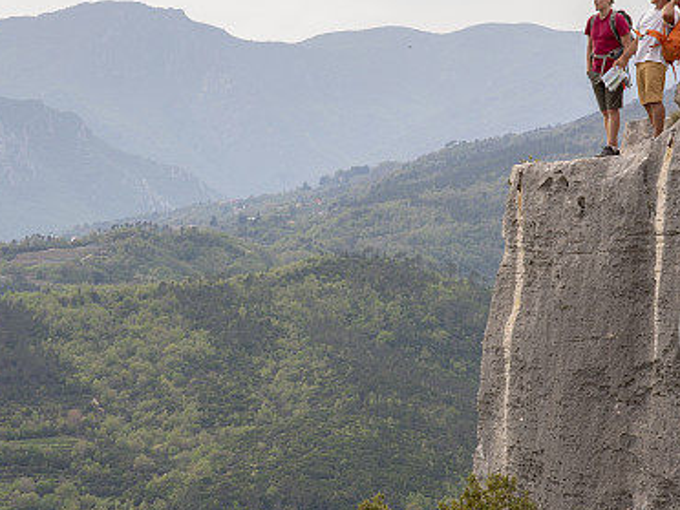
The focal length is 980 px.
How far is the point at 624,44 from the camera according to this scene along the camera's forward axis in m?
16.2

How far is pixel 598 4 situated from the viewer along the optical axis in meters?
16.1

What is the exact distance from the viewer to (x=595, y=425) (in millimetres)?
14922

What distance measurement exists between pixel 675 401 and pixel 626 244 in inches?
98.6

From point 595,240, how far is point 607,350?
1736 millimetres

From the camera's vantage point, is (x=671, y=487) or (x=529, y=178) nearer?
(x=671, y=487)

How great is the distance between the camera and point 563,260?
15.8 m

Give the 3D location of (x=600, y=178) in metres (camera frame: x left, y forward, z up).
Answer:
(-4.06, 15.42, 1.18)

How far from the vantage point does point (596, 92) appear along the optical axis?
16.1 meters

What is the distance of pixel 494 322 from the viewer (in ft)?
56.6

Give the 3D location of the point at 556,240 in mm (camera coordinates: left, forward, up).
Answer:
(-3510, 15944, 223)

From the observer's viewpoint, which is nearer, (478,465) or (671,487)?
(671,487)

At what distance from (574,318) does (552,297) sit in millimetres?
599

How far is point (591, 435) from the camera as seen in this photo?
14.9 metres

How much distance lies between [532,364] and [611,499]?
98.6 inches

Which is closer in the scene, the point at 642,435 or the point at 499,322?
the point at 642,435

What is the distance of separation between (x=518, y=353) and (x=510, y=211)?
2.69 metres

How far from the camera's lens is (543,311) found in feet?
52.2

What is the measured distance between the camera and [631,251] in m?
15.0

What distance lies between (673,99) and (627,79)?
6.27ft

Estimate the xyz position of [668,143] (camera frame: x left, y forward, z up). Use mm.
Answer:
(-4908, 14815, 1650)
